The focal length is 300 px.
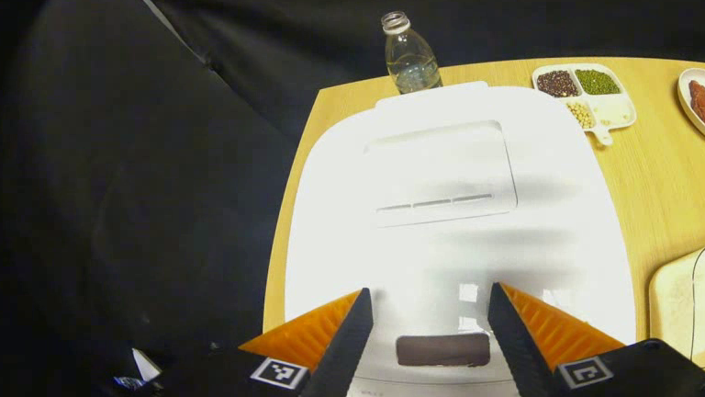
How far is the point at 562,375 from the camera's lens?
0.055 meters

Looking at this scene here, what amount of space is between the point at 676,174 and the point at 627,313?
30.7 centimetres

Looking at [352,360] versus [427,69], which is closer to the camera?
[352,360]

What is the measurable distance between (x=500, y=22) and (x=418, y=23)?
0.173 meters

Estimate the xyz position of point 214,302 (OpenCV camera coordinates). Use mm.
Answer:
(-411, 327, 715)

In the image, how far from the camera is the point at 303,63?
618 mm

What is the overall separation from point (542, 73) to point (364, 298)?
0.450 metres

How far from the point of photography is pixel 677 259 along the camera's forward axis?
0.514 ft

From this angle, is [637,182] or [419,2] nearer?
[637,182]

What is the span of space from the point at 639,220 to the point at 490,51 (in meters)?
0.507

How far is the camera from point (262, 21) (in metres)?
0.500

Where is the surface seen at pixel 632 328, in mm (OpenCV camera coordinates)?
(135, 86, 86)

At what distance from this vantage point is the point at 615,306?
9.8 cm

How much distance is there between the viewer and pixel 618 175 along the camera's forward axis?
0.249 meters

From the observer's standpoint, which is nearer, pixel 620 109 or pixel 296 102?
pixel 620 109

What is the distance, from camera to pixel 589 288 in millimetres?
112

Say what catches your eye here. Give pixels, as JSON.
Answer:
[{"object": "shut cooker", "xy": [443, 208]}]

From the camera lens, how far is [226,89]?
25.24 inches
